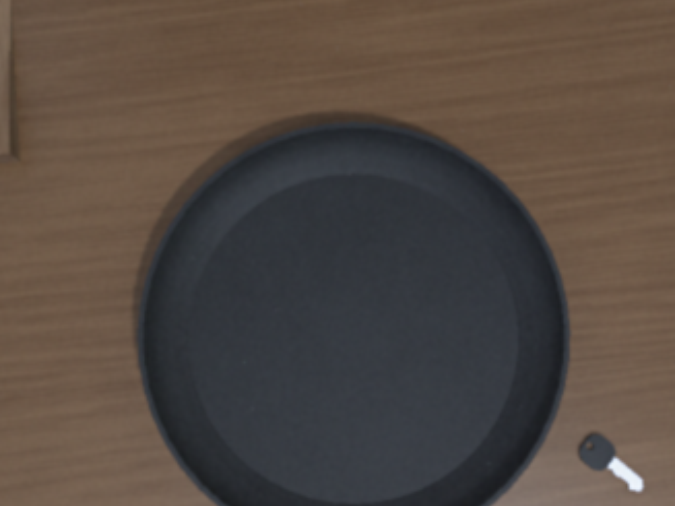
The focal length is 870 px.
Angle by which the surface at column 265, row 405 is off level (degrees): 0°
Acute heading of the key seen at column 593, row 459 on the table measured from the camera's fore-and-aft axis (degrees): 48°
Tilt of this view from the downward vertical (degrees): 9°
